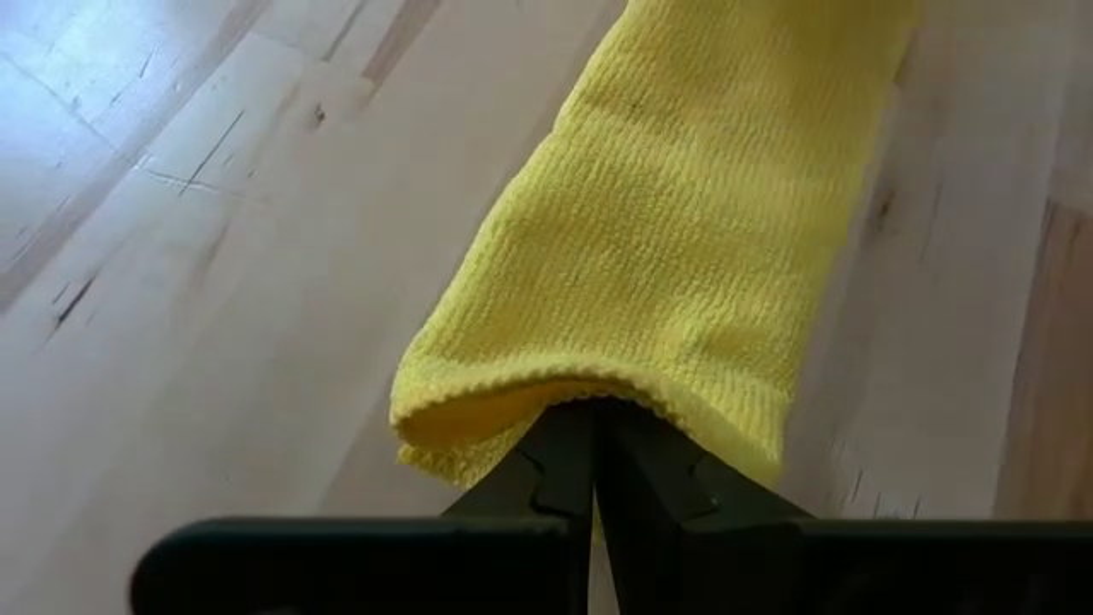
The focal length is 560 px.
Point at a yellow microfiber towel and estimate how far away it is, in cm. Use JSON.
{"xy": [636, 289], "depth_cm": 10.9}
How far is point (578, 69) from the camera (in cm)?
15.3
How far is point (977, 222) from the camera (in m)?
0.143
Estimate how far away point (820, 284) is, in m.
0.122
